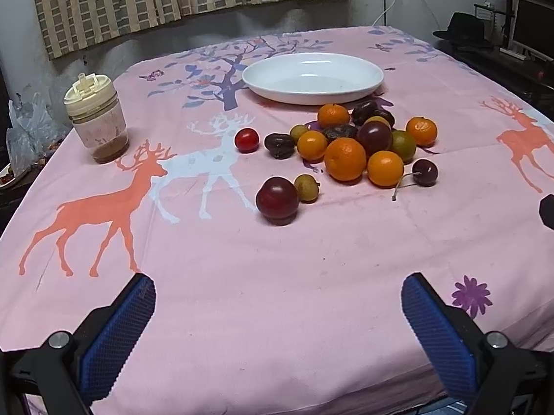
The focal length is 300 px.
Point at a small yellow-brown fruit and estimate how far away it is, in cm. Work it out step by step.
Location: (306, 186)
Edges: (303, 174), (312, 202)
Span in the image = sqrt((312 - 303)^2 + (202 - 174)^2) = 29 px
Physical span ≈ 2.9 cm
Distance = focal length * physical span / span in the image = 300 * 2.9 / 29 = 30.0 cm
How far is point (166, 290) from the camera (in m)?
0.232
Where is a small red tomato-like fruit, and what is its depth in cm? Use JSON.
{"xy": [246, 139], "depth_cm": 37.7}
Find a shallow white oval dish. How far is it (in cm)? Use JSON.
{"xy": [312, 79], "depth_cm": 55.9}
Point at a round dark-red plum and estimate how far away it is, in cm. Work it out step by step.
Location: (277, 200)
Edges: (265, 220), (291, 183)
Span in the image = sqrt((291 - 265)^2 + (220 - 183)^2) = 45 px
Physical span ≈ 4.1 cm
Distance = focal length * physical span / span in the image = 300 * 4.1 / 45 = 27.3 cm
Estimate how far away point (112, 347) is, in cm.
7.1
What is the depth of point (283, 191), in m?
0.272
